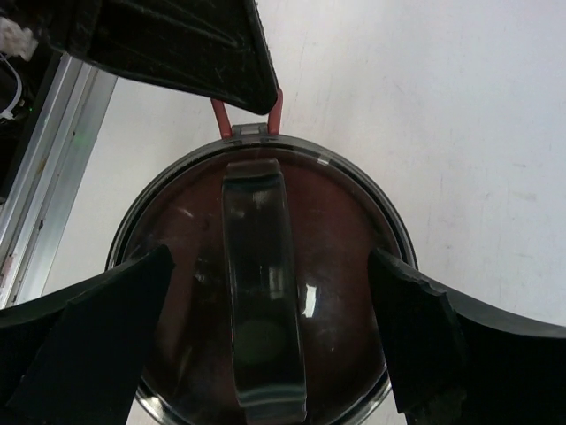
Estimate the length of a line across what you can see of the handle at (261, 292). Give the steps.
Physical span: about 2.3 cm
Endpoints: (231, 295), (297, 290)
Apparent span = sqrt((297 - 231)^2 + (295 - 290)^2) = 66 px
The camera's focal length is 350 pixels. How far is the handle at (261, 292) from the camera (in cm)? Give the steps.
Distance from the camera = focal length * physical span / apparent span = 350 * 2.3 / 66 = 12.2 cm
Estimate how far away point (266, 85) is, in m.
0.15
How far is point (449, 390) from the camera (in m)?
0.08
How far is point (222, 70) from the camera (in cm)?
13.8
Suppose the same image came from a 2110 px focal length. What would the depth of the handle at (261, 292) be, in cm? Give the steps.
Distance from the camera = focal length * physical span / apparent span = 2110 * 2.3 / 66 = 73.5 cm
